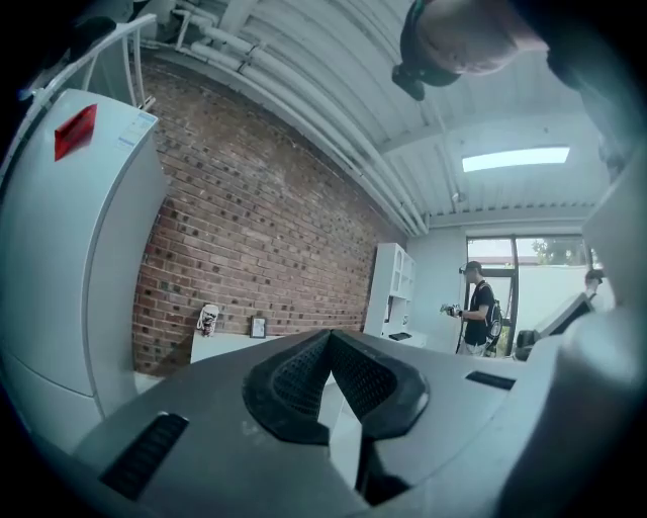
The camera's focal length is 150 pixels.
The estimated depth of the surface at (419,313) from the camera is 231.2 cm.
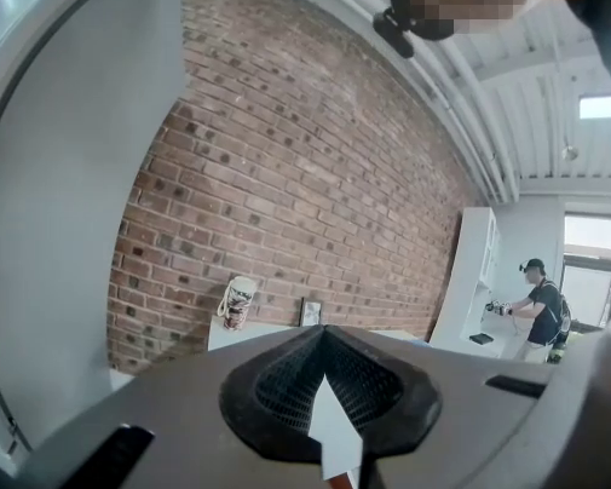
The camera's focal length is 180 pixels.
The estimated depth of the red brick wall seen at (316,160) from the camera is 74.4 cm.
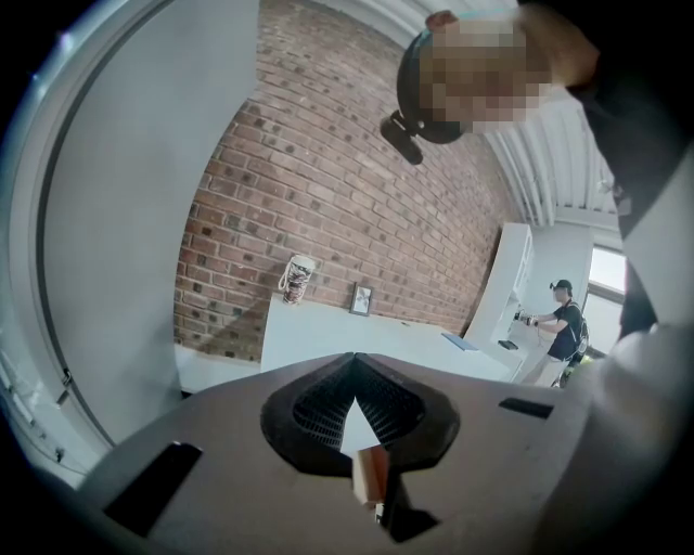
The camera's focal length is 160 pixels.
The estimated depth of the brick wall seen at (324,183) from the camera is 61.3 cm.
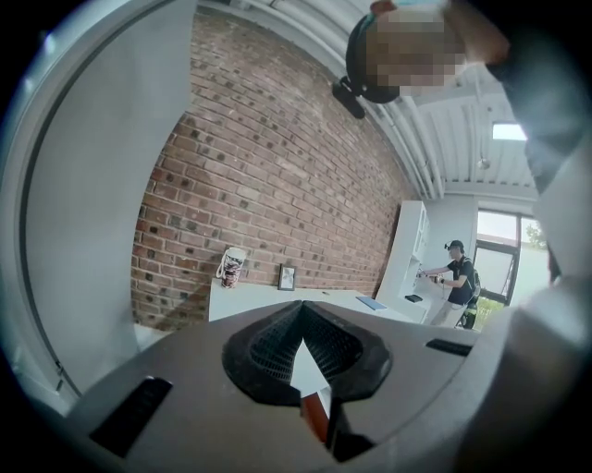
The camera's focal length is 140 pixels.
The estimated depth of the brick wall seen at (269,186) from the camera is 69.5 cm.
